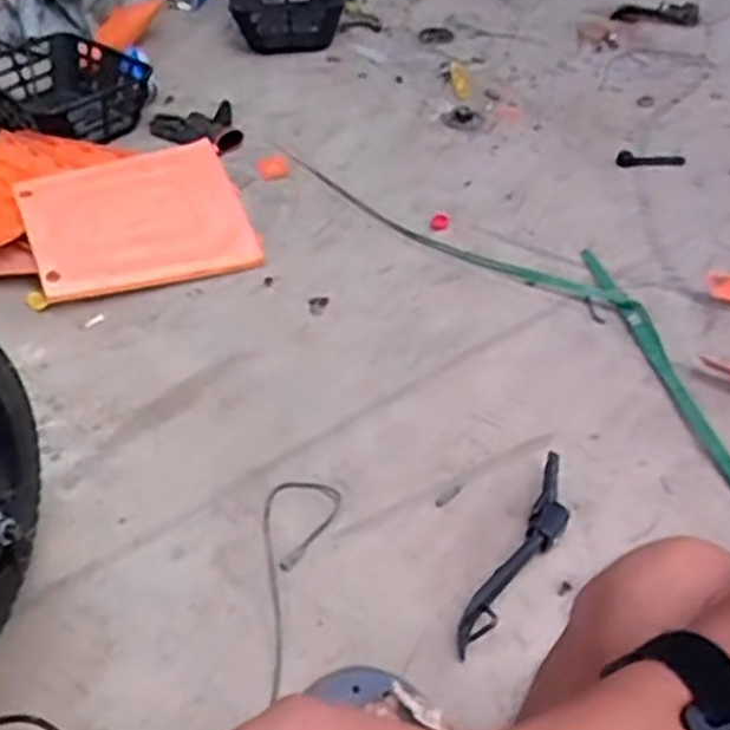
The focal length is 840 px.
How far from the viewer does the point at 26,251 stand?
1.272 meters

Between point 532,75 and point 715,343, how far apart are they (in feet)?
3.217

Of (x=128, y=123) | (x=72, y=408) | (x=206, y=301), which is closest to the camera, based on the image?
(x=72, y=408)

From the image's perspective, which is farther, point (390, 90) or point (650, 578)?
point (390, 90)

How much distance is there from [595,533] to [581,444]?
0.134 metres

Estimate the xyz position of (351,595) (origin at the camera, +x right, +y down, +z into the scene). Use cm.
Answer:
(-1.4, 24.2, 86.9)

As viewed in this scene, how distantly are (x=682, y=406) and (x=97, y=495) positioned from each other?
0.764 m

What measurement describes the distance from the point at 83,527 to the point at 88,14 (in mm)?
1438

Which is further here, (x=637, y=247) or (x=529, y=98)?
(x=529, y=98)

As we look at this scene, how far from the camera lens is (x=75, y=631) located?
0.862 m

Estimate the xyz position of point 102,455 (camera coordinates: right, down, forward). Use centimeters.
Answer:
(-32.9, 11.3, 104.0)

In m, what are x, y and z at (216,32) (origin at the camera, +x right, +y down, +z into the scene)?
(-0.345, -0.773, 1.960)

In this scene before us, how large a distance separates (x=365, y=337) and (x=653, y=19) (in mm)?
1623

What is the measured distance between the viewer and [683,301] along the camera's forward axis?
1300 millimetres

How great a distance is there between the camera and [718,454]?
1.053 meters

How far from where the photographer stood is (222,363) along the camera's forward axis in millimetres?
1168

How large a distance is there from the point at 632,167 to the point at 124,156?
3.160 ft

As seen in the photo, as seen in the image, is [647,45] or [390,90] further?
[647,45]

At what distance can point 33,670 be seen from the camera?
2.713 feet

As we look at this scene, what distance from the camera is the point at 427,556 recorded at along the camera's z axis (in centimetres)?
92.5

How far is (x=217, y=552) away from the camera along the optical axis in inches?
36.30

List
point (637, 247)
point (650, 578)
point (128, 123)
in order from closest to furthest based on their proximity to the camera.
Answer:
point (650, 578), point (637, 247), point (128, 123)

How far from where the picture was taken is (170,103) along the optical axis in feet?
5.671
